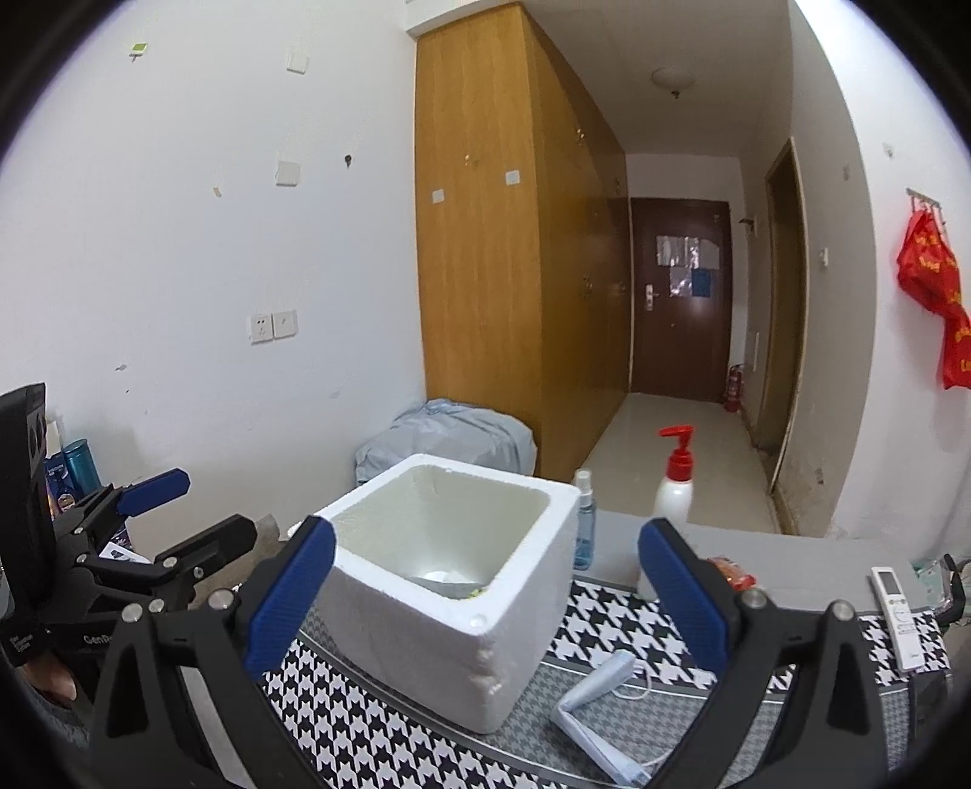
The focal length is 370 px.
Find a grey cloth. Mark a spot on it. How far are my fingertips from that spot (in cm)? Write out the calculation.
Where the fingertips would meet: at (489, 515), depth ≈ 12.9 cm
Grey cloth: at (443, 428), depth ≈ 150.8 cm
Forward = object depth - fingertip depth = 150.8 - 12.9 = 137.9 cm
Right of the fingertips ≈ -17.5 cm
Down from the fingertips ≈ 2.7 cm
Total distance = √(forward² + right² + down²) = √(137.9² + (-17.5)² + 2.7²) = 139.0 cm
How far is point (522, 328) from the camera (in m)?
1.444
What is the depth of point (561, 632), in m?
0.332
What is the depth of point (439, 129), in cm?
131.1
